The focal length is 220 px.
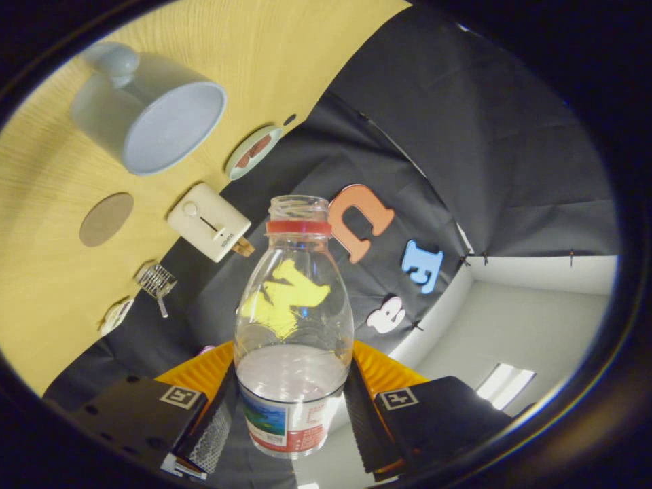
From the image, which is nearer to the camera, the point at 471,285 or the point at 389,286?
the point at 389,286

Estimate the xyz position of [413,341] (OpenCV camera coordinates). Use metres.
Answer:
(0.645, 0.764, 1.353)

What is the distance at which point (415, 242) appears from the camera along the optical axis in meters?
1.131

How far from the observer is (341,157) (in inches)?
33.87

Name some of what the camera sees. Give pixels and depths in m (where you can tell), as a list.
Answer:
- bottle [293,319]: 0.084 m
- black booth wall [463,136]
- wooden table [42,272]
- slider [218,232]: 0.397 m

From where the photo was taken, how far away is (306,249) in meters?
0.093

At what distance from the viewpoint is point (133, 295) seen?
50.4 cm

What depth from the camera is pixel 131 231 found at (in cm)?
26.8

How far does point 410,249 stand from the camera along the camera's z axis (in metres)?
1.126

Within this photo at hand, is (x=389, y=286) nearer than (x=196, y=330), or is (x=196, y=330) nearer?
(x=196, y=330)

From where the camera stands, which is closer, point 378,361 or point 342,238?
point 378,361

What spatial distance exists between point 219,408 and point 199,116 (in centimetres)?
19.0

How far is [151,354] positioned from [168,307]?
13.70 inches

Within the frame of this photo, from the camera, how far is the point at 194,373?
7.2cm

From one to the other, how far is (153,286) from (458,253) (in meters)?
1.607

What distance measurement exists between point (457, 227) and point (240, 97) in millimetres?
1415

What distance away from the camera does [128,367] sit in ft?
1.947

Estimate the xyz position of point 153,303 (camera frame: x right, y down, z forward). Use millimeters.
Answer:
(-664, 262, 646)
